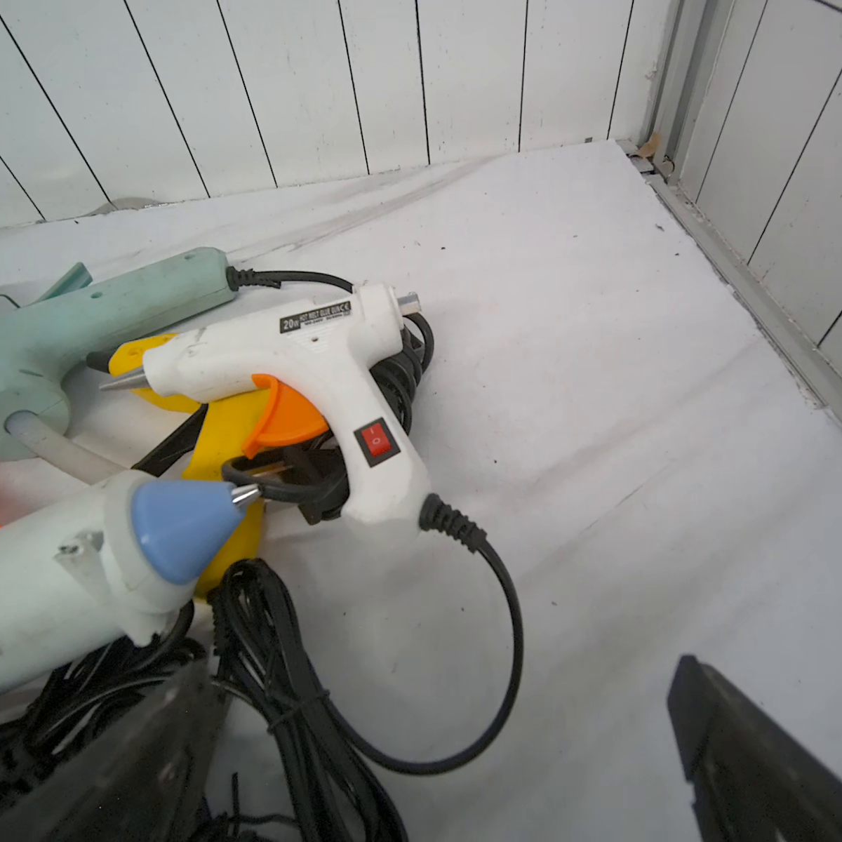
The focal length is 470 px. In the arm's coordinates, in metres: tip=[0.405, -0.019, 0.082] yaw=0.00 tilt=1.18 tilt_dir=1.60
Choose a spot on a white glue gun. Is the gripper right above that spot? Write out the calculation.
White glue gun: at (302, 371)
Spot straight below the gripper: (465, 748)
Error right in the image ≈ -0.059 m
Error up in the image ≈ 0.103 m
Image right, in the arm's axes = (cos(yaw), sin(yaw)) = (cos(0.00), sin(0.00)) = (1.000, 0.000)
Image up, in the arm's axes = (-sin(yaw), cos(yaw)) = (0.000, 1.000)
Move = error right × image right + error up × image up = -0.059 × (1.000, 0.000) + 0.103 × (0.000, 1.000) = (-0.059, 0.103) m
Target = tip + move = (0.405, -0.019) + (-0.059, 0.103) = (0.346, 0.084) m
Distance to move = √((-0.059)² + 0.103²) = 0.119 m
Lined up (within 0.02 m)? 0.119 ≥ 0.02, so no
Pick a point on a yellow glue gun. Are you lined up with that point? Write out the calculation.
Yellow glue gun: at (223, 436)
Spot straight below the gripper: (465, 748)
Error right in the image ≈ -0.096 m
Error up in the image ≈ 0.094 m
Image right, in the arm's axes = (cos(yaw), sin(yaw)) = (cos(0.00), sin(0.00)) = (1.000, 0.000)
Image up, in the arm's axes = (-sin(yaw), cos(yaw)) = (0.000, 1.000)
Move = error right × image right + error up × image up = -0.096 × (1.000, 0.000) + 0.094 × (0.000, 1.000) = (-0.096, 0.094) m
Target = tip + move = (0.405, -0.019) + (-0.096, 0.094) = (0.309, 0.075) m
Distance to move = √((-0.096)² + 0.094²) = 0.134 m
Lined up (within 0.02 m)? 0.134 ≥ 0.02, so no
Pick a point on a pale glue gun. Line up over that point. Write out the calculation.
Pale glue gun: at (12, 605)
Spot straight below the gripper: (465, 748)
Error right in the image ≈ -0.118 m
Error up in the image ≈ 0.021 m
Image right, in the arm's axes = (cos(yaw), sin(yaw)) = (cos(0.00), sin(0.00)) = (1.000, 0.000)
Image up, in the arm's axes = (-sin(yaw), cos(yaw)) = (0.000, 1.000)
Move = error right × image right + error up × image up = -0.118 × (1.000, 0.000) + 0.021 × (0.000, 1.000) = (-0.118, 0.021) m
Target = tip + move = (0.405, -0.019) + (-0.118, 0.021) = (0.287, 0.002) m
Distance to move = √((-0.118)² + 0.021²) = 0.120 m
Lined up to begin with (within 0.02 m)? 0.120 ≥ 0.02, so no
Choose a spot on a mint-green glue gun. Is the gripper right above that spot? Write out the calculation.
Mint-green glue gun: at (12, 342)
Spot straight below the gripper: (465, 748)
Error right in the image ≈ -0.211 m
Error up in the image ≈ 0.144 m
Image right, in the arm's axes = (cos(yaw), sin(yaw)) = (cos(0.00), sin(0.00)) = (1.000, 0.000)
Image up, in the arm's axes = (-sin(yaw), cos(yaw)) = (0.000, 1.000)
Move = error right × image right + error up × image up = -0.211 × (1.000, 0.000) + 0.144 × (0.000, 1.000) = (-0.211, 0.144) m
Target = tip + move = (0.405, -0.019) + (-0.211, 0.144) = (0.194, 0.125) m
Distance to move = √((-0.211)² + 0.144²) = 0.255 m
Lined up (within 0.02 m)? 0.255 ≥ 0.02, so no
